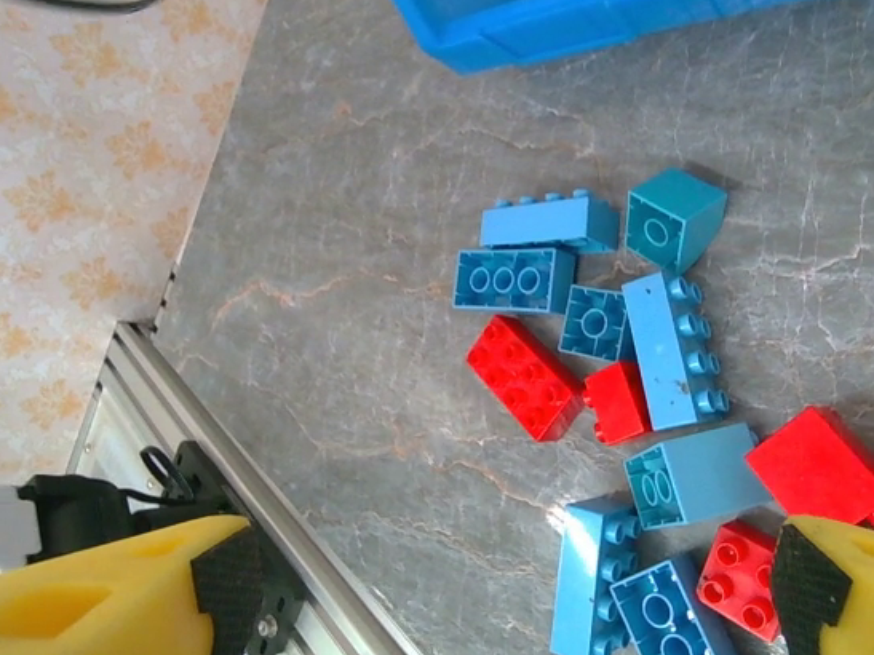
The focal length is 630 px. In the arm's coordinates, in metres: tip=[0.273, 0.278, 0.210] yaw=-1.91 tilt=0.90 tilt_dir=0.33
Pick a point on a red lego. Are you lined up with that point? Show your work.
Red lego: at (814, 465)
Where the gripper would land, going straight down: (799, 484)
Error right in the image ~ 0.005 m
Error up in the image ~ 0.007 m
Image right, in the arm's axes = (cos(yaw), sin(yaw)) = (cos(-1.91), sin(-1.91)) = (-0.333, -0.943)
Image up, in the arm's axes = (-sin(yaw), cos(yaw)) = (0.943, -0.333)
Move = error right * image right + error up * image up = 0.005 * (-0.333, -0.943) + 0.007 * (0.943, -0.333) = (0.005, -0.007) m
Target = tip + move = (0.273, 0.278) + (0.005, -0.007) = (0.278, 0.271) m
Length of the move = sqrt(0.005**2 + (-0.007)**2) = 0.009 m
Lined up (within 0.02 m)? 0.009 < 0.02, so yes
